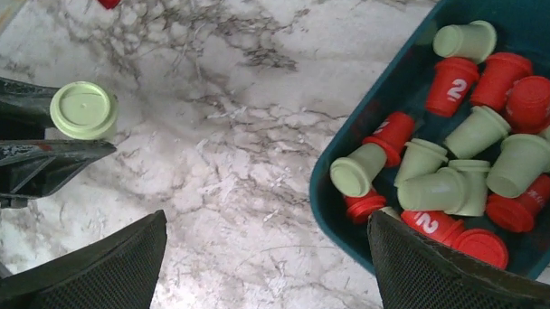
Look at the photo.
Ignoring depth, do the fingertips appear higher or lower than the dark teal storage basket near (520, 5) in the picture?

Lower.

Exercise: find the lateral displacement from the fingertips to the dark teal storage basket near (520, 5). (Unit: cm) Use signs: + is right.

+19.9

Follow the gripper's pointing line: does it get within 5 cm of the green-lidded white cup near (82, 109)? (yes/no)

No.

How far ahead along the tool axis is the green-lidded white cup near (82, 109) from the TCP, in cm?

8.1

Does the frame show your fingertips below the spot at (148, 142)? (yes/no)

Yes.

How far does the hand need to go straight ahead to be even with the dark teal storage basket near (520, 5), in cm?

19.9

